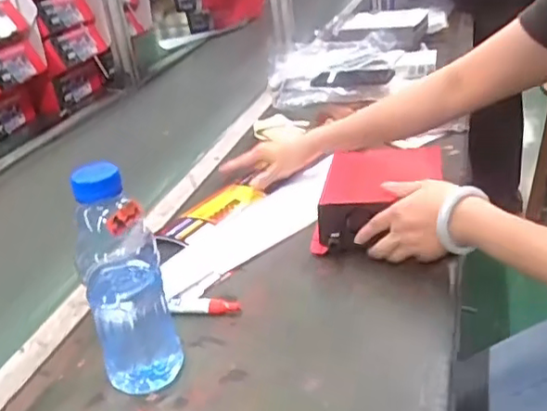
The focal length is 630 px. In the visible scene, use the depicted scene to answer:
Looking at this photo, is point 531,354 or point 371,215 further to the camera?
point 531,354

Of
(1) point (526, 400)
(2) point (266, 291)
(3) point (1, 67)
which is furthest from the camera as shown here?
(3) point (1, 67)

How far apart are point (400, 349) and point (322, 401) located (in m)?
0.10

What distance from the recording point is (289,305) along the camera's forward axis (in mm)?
657

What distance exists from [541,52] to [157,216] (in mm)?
545

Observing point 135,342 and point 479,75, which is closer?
point 135,342

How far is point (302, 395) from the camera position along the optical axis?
1.780 ft

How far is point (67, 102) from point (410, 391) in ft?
3.52

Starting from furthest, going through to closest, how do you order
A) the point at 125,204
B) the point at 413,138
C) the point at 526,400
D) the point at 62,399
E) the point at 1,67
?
the point at 1,67, the point at 413,138, the point at 526,400, the point at 62,399, the point at 125,204

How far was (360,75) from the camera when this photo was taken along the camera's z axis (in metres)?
1.20

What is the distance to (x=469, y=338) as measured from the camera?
1836 millimetres

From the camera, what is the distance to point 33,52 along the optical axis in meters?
1.23

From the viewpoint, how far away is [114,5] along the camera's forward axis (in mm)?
1324

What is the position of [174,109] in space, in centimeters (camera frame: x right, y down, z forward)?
(-22.3, -21.8, 142.9)

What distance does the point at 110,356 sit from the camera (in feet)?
1.83

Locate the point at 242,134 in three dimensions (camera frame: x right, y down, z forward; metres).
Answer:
(-0.054, -0.123, 1.105)

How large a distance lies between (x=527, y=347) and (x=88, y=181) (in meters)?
0.67

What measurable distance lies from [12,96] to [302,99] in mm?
559

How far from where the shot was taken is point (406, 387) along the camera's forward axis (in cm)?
54.6

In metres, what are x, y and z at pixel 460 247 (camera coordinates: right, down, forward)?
(0.193, 0.043, 0.655)

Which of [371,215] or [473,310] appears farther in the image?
[473,310]

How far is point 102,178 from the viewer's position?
0.49 metres

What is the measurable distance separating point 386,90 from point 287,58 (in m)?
0.22
